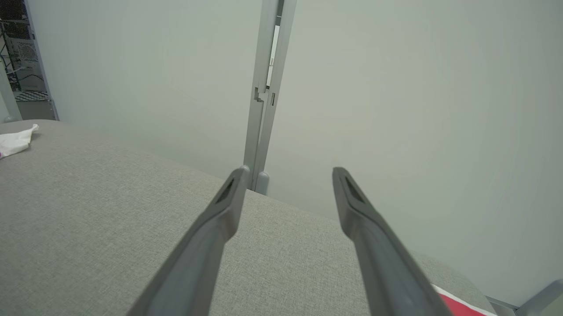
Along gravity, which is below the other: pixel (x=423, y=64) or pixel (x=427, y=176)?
pixel (x=427, y=176)

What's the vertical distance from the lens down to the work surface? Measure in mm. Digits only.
257

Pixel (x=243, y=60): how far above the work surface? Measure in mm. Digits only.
208

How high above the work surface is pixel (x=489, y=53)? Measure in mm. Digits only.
348

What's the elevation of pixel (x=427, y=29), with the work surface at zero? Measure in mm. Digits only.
363

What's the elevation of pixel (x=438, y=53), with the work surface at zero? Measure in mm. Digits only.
325

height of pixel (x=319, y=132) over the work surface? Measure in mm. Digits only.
74

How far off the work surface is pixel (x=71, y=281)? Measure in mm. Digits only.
0

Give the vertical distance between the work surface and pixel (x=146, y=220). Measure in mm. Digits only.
0

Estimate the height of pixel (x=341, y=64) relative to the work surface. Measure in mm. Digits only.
256

